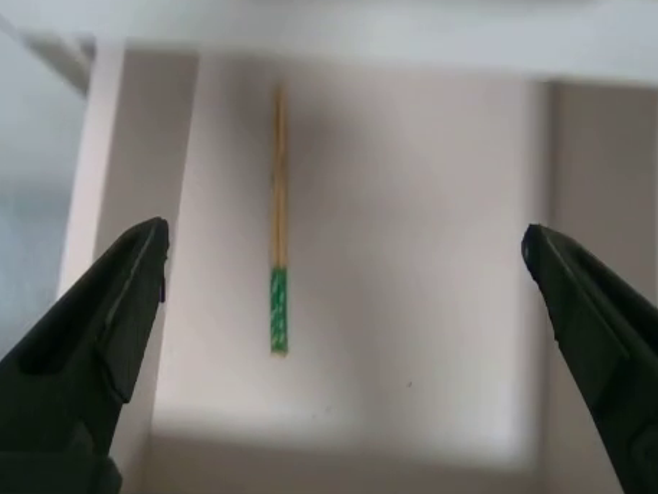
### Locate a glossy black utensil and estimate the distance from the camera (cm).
This image doesn't seem to have a glossy black utensil in it.

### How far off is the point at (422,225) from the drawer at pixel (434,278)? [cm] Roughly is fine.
Roughly 5 centimeters

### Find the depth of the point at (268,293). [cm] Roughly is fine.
Roughly 43 centimeters

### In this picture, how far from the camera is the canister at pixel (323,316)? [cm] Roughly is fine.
I don't see a canister.

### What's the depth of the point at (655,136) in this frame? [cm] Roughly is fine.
Roughly 29 centimeters

